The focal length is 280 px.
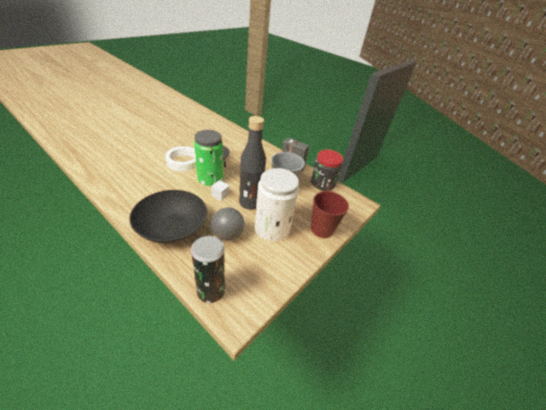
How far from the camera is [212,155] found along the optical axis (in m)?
0.70

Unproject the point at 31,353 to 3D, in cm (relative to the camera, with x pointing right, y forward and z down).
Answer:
(-88.9, 103.8, 54.6)

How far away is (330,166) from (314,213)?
17.7 centimetres

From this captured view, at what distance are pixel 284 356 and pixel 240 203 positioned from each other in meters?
0.74

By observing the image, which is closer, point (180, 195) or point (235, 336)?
point (235, 336)

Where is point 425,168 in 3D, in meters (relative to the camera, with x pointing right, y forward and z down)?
(1.260, 2.329, -0.300)

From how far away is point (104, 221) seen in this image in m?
1.54

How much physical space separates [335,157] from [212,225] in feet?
1.26

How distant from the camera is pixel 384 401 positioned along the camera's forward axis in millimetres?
1047

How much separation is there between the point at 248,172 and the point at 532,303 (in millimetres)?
1707

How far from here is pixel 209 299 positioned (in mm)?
506

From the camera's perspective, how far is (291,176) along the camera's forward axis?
0.59 m

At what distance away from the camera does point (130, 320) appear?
1163mm

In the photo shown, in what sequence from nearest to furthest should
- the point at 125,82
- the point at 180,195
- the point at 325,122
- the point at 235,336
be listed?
1. the point at 235,336
2. the point at 180,195
3. the point at 125,82
4. the point at 325,122

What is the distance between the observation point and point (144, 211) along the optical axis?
64.2 cm

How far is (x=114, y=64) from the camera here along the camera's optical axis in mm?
1381

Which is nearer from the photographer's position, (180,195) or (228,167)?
(180,195)
